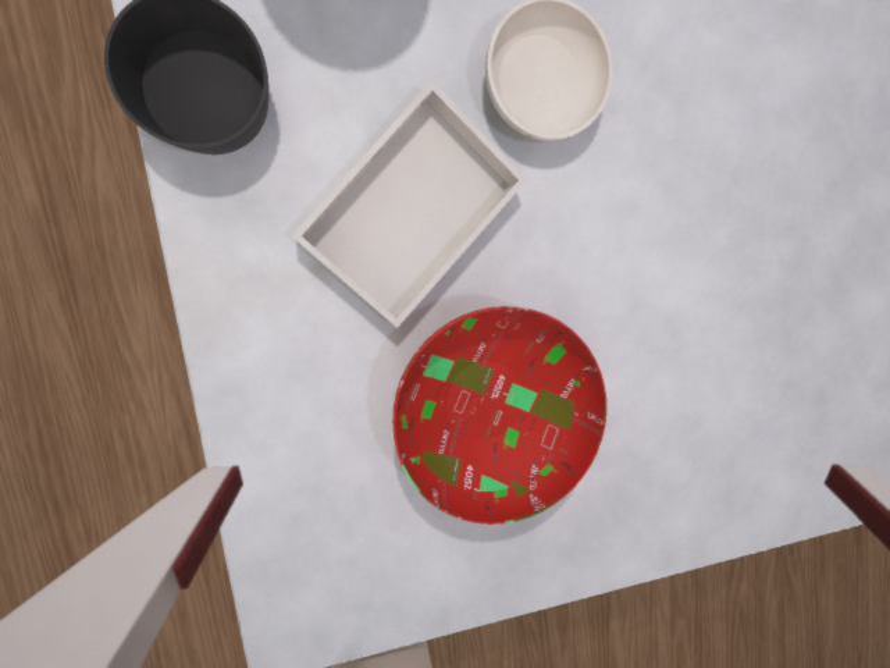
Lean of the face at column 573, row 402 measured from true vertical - 45°
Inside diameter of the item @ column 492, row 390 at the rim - 144 mm
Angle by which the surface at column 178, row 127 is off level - 0°
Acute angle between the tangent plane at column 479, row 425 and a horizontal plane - 0°
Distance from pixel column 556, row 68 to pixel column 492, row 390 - 231 mm
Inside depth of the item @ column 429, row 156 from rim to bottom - 20 mm
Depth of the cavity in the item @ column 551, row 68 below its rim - 20 mm
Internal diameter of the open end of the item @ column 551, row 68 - 82 mm
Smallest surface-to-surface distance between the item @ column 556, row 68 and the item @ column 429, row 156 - 18 mm
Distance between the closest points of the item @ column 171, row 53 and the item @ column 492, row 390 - 159 mm
